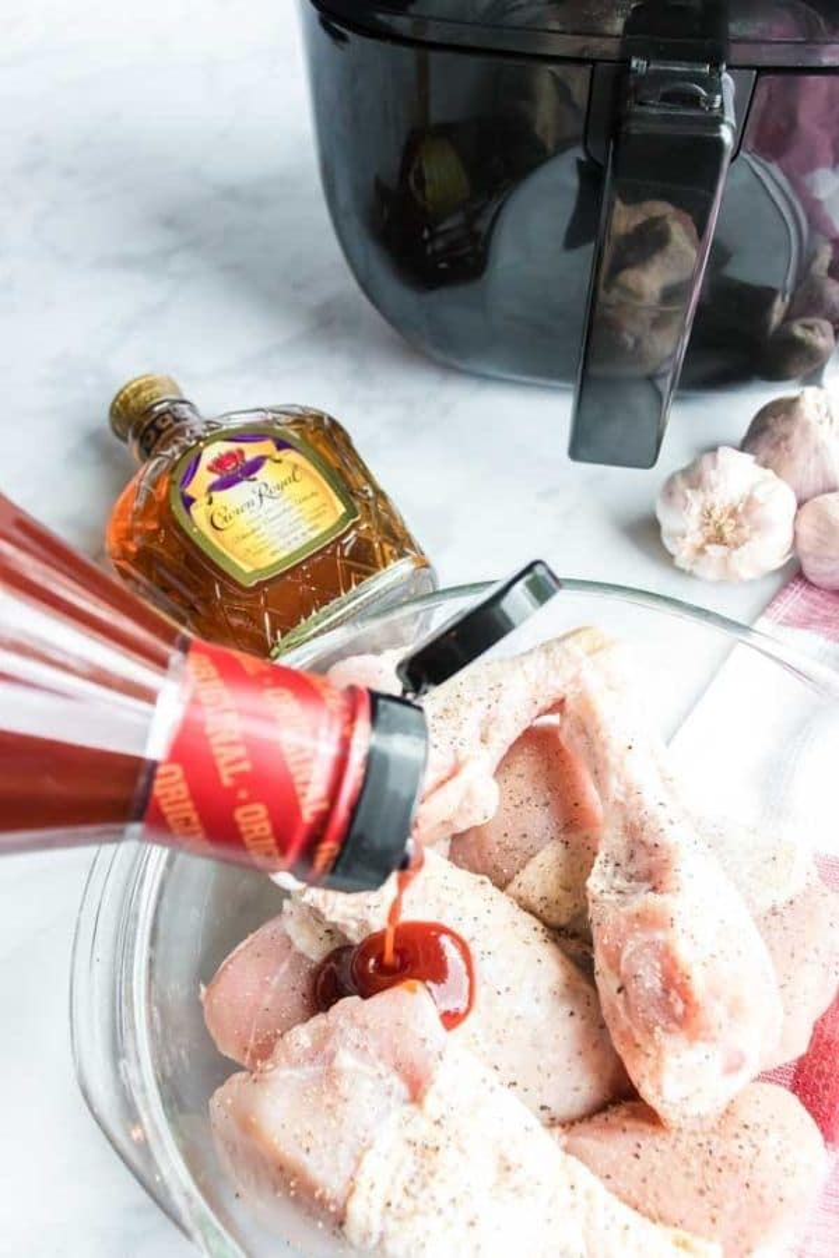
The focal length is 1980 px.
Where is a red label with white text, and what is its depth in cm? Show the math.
Location: (262, 762)
Edges: (256, 659), (267, 868)
Apparent span = √((267 - 256)² + (868 - 659)²) = 209 px
True span ≈ 4.6 cm
Distance = focal length · true span / apparent span = 1980 · 4.6 / 209 = 43.6 cm
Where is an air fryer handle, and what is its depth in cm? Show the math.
Location: (650, 256)
Edges: (611, 463), (687, 63)
Apparent span = √((687 - 611)² + (463 - 63)²) = 407 px
True span ≈ 12.7 cm
Distance = focal length · true span / apparent span = 1980 · 12.7 / 407 = 61.8 cm
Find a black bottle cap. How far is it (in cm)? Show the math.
Location: (383, 797)
Edges: (360, 891), (407, 700)
Apparent span = √((407 - 360)² + (891 - 700)²) = 197 px
True span ≈ 4.3 cm
Distance = focal length · true span / apparent span = 1980 · 4.3 / 197 = 43.2 cm
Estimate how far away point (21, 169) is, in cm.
89.6
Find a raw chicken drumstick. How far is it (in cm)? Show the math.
Location: (667, 924)
Edges: (579, 652), (718, 1109)
Apparent span = √((718 - 579)² + (1109 - 652)²) = 478 px
True span ≈ 13.0 cm
Distance = focal length · true span / apparent span = 1980 · 13.0 / 478 = 53.8 cm
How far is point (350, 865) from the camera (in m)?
0.437
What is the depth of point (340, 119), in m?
0.676
